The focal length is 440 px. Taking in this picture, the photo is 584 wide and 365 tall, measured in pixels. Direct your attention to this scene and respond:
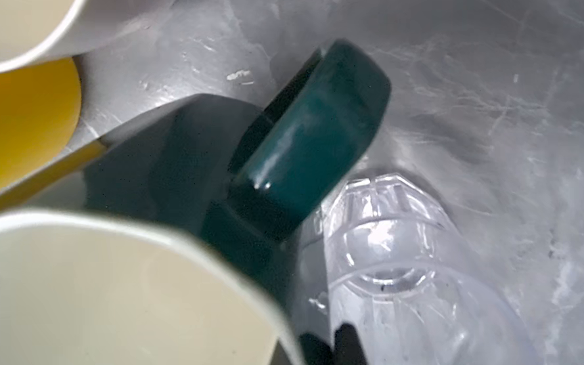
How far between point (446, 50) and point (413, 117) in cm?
3.4

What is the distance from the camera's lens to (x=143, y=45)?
0.717 feet

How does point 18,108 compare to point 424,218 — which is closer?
point 18,108

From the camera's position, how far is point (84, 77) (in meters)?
0.23

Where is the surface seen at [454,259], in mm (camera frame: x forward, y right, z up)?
(239, 86, -36)

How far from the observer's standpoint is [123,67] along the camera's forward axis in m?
0.22

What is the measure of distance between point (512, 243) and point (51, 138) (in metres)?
0.23

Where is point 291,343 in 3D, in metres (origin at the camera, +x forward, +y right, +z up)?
(0.077, 0.000, -0.024)

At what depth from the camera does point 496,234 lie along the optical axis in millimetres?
232

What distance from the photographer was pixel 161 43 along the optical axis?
0.712 ft

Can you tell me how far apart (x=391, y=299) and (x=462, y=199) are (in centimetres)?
6.4

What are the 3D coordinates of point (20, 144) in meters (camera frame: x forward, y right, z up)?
(0.187, -0.112, 0.016)

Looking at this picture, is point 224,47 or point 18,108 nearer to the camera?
point 18,108

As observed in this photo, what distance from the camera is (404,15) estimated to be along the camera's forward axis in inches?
7.84

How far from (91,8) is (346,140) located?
0.273ft

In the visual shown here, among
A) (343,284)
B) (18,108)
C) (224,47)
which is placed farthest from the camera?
(343,284)

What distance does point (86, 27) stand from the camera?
0.403 ft

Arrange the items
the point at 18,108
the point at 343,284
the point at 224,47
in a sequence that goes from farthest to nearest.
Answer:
the point at 343,284
the point at 224,47
the point at 18,108

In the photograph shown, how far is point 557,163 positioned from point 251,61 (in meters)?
0.16

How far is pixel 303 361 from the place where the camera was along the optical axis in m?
0.08

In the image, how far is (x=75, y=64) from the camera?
226 millimetres

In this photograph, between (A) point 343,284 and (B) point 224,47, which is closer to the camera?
(B) point 224,47

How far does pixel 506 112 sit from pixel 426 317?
4.39 inches
